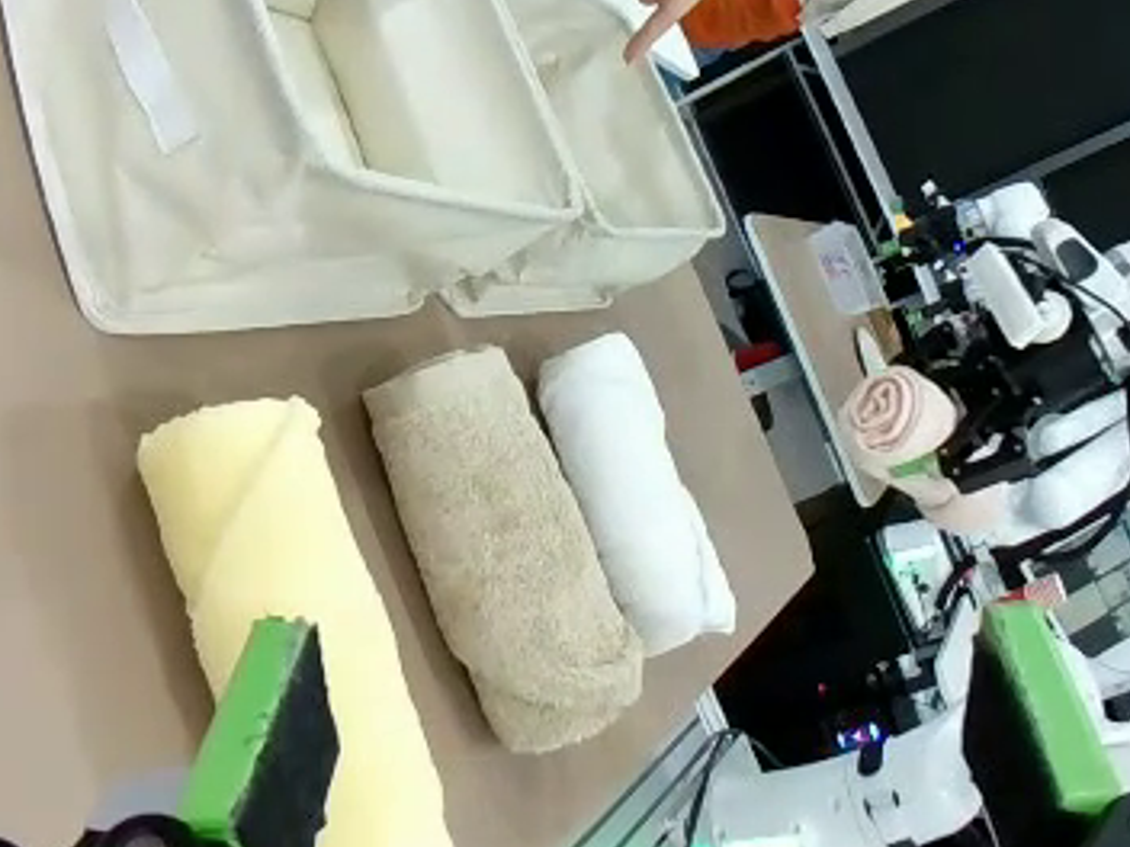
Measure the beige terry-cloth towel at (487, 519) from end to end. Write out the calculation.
True size ≈ 20.4 cm
Edge pixels: (418, 367), (585, 735)
Apparent size = sqrt((585 - 418)^2 + (735 - 367)^2) = 404 px
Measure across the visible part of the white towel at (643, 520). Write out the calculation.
True size ≈ 21.1 cm
Edge pixels: (577, 347), (689, 640)
Apparent size = sqrt((689 - 577)^2 + (640 - 347)^2) = 314 px
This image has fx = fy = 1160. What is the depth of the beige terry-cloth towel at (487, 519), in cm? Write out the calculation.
Depth = focal length * true size / apparent size = 1160 * 20.4 / 404 = 58.6 cm
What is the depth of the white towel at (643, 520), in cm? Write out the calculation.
Depth = focal length * true size / apparent size = 1160 * 21.1 / 314 = 77.9 cm
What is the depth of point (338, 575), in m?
0.429
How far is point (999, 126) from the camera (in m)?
4.172
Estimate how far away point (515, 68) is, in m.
0.690
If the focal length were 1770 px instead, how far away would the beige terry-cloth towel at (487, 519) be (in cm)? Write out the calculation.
Depth = focal length * true size / apparent size = 1770 * 20.4 / 404 = 89.4 cm
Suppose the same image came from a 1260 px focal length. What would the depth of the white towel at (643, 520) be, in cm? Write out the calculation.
Depth = focal length * true size / apparent size = 1260 * 21.1 / 314 = 84.7 cm
